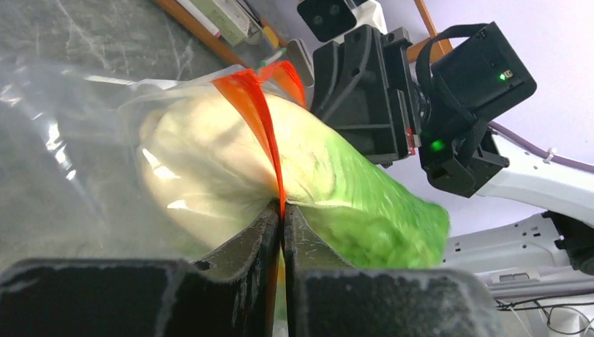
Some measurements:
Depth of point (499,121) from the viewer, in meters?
0.670 m

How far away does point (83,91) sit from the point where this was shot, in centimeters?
31.2 cm

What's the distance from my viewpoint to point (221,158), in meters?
0.138 m

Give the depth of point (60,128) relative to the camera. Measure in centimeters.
28.3 cm

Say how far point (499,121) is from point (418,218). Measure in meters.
0.628 m

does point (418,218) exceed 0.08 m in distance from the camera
yes

